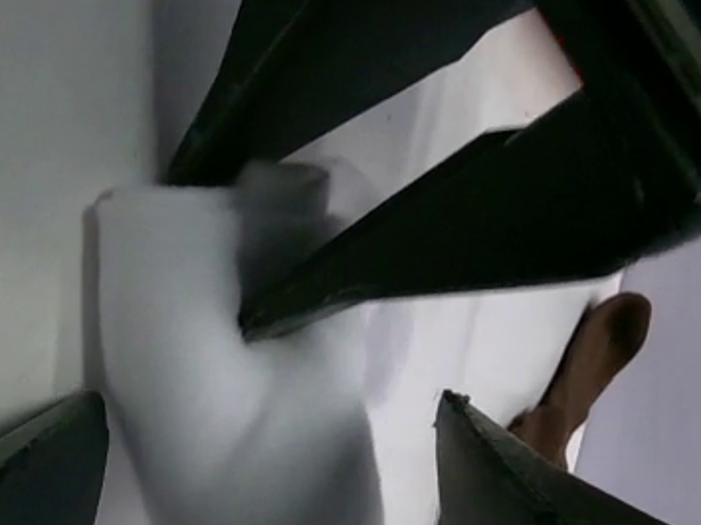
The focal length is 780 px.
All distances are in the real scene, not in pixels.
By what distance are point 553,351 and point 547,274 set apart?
38.8 cm

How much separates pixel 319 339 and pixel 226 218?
3.0cm

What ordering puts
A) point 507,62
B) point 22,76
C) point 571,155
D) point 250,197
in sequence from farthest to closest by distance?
point 507,62
point 250,197
point 22,76
point 571,155

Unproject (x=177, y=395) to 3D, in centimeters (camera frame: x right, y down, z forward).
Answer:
(-3.1, 2.3, 13.5)

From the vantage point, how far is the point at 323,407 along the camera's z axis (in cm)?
14.7

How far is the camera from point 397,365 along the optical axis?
275mm

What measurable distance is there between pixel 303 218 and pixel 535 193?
0.195 feet

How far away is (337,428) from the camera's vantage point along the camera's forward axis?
14.7 centimetres

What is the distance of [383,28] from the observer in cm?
13.7

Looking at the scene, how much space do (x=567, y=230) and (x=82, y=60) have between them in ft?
0.288

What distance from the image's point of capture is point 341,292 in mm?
127

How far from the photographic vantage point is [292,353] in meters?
0.147

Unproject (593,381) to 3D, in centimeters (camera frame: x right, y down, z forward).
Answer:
(16.0, 8.0, 52.6)

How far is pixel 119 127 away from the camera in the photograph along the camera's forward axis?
14.5cm

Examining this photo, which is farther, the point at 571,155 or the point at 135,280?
the point at 135,280

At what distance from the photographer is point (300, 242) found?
150 mm

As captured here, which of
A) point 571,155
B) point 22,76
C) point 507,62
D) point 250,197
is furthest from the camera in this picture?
point 507,62

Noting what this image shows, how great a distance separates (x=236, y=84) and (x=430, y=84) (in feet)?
0.445

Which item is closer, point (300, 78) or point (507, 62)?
point (300, 78)

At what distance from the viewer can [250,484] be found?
0.137m

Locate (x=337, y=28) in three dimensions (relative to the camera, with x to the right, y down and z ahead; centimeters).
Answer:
(-0.2, -3.8, 13.0)

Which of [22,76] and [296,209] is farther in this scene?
[296,209]
